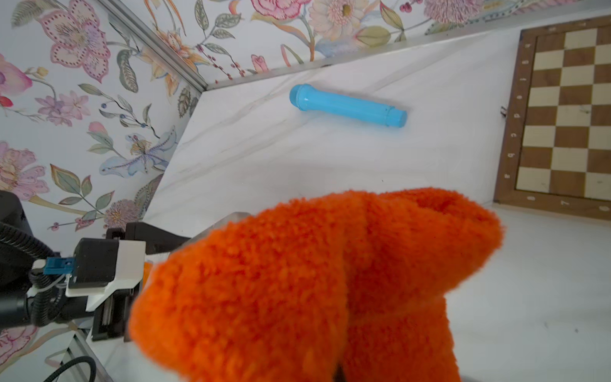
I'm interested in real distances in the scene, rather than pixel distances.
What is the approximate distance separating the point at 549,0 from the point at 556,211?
0.313 m

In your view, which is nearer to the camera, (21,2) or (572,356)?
(572,356)

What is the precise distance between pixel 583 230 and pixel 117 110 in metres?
0.928

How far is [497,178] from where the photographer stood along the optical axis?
1.020 ft

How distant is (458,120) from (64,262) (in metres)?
0.459

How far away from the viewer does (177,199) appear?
64.7 cm

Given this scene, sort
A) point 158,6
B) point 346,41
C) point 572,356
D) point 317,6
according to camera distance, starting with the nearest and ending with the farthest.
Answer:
point 572,356
point 317,6
point 346,41
point 158,6

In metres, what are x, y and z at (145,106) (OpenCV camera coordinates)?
(-0.479, -0.236, 0.737)

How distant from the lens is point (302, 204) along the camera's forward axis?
76 millimetres

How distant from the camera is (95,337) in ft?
0.741

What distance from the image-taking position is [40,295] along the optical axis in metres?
0.219

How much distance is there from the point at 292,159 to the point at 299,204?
431 millimetres

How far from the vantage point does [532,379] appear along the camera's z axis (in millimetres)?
252

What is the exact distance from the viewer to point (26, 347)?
1.918ft

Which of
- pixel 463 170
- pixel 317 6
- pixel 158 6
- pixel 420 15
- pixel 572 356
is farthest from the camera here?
pixel 158 6

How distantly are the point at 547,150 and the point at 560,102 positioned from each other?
58 millimetres

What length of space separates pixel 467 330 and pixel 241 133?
1.766 ft

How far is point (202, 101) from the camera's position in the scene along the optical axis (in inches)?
30.80

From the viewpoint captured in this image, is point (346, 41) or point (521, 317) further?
point (346, 41)

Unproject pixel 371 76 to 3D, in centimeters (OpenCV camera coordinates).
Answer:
(12.0, -19.8, 48.0)

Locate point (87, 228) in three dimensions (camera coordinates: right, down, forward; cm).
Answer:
(-58.1, 9.3, 65.9)

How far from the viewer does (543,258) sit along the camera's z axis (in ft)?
0.911

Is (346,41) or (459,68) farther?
(346,41)
